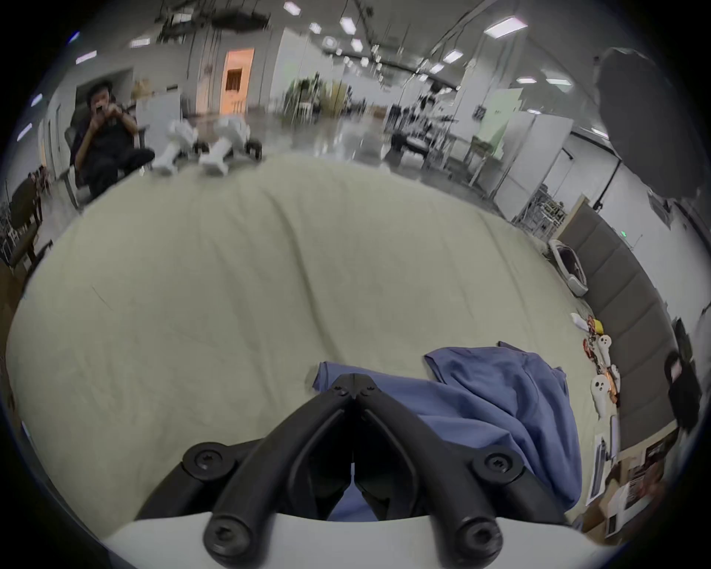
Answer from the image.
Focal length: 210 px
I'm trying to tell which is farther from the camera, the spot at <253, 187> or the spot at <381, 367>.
spot at <253, 187>
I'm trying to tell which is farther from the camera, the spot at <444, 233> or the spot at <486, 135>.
spot at <486, 135>
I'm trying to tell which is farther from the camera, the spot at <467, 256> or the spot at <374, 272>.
spot at <467, 256>
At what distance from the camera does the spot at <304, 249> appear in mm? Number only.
316
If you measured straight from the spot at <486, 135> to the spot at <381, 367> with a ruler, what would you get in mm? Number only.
4237
